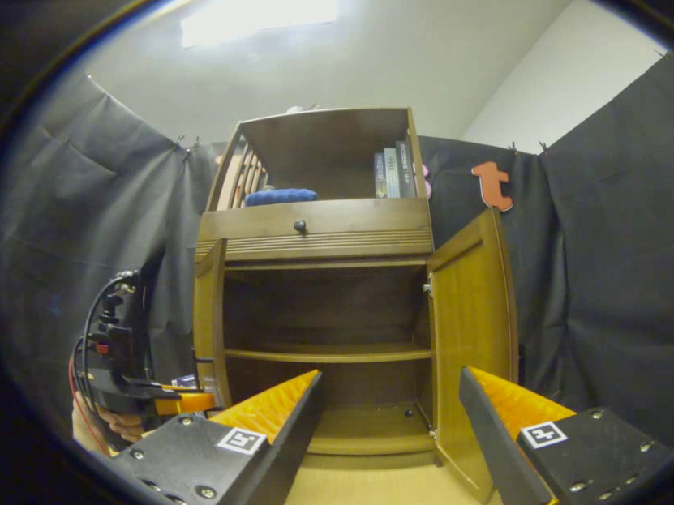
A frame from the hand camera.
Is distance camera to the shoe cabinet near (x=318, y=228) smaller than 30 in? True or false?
True.
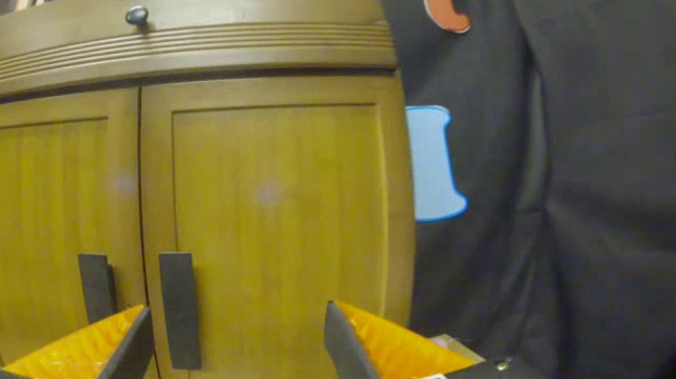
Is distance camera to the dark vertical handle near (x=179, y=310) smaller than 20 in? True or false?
True.
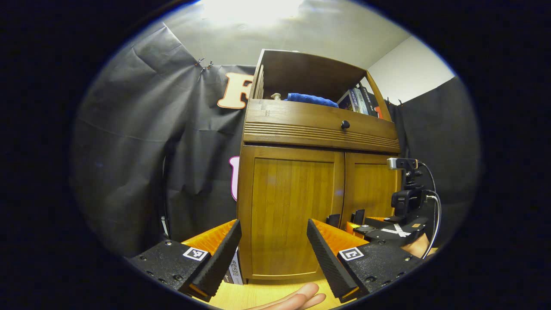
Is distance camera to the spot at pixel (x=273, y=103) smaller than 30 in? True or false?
True.
